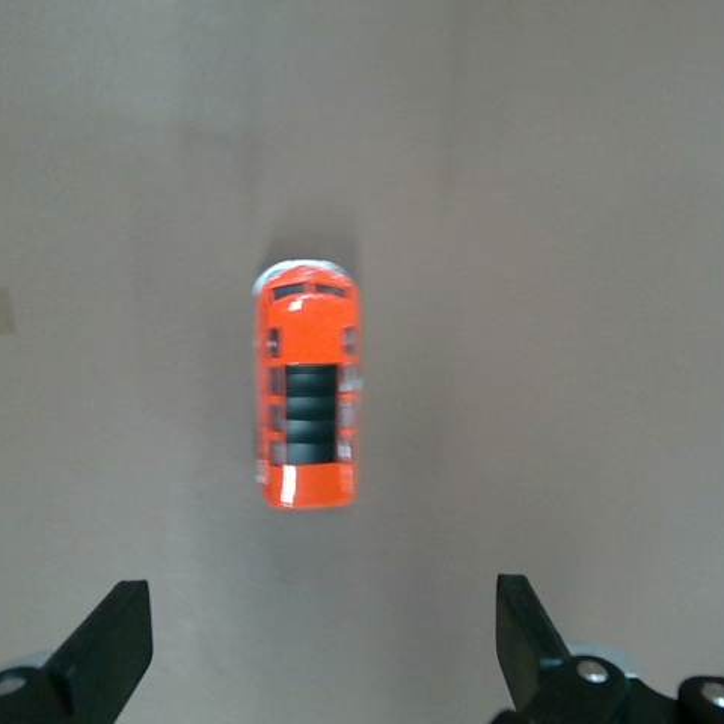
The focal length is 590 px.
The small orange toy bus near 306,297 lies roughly 0.145 metres from the fingertips.
